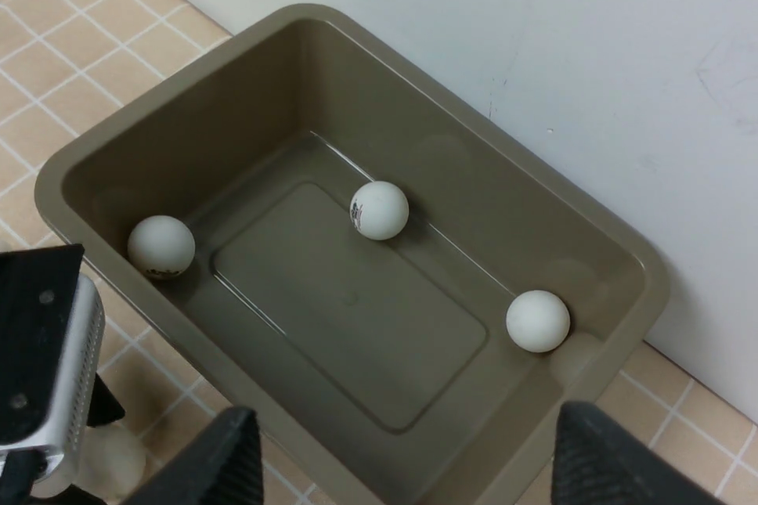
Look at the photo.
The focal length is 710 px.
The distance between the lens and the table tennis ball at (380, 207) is 46.9 cm.
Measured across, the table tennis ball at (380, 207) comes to 3.9 cm.
